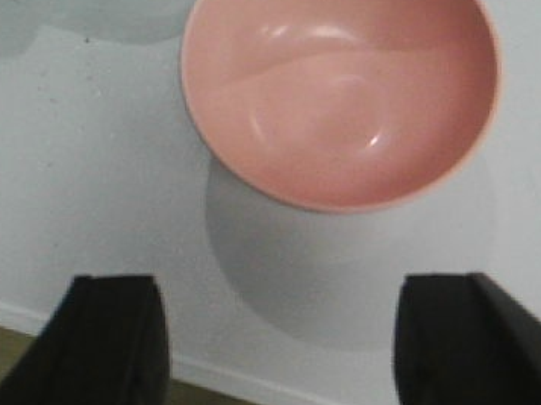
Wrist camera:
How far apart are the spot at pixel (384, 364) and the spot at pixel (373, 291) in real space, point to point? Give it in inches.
1.2
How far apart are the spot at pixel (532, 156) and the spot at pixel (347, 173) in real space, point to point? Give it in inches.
3.7
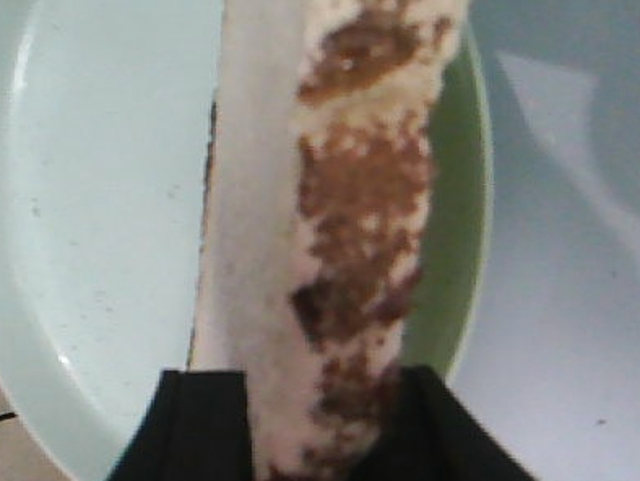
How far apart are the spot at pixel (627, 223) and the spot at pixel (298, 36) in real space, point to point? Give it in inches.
3.9
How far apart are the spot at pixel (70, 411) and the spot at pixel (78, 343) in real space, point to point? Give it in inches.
0.8
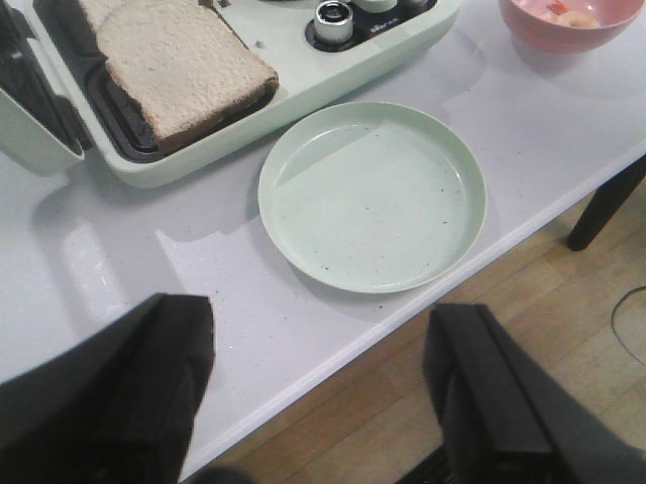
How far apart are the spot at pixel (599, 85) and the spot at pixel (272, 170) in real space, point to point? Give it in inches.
12.8
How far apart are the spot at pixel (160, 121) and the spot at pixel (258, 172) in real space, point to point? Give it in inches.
4.0
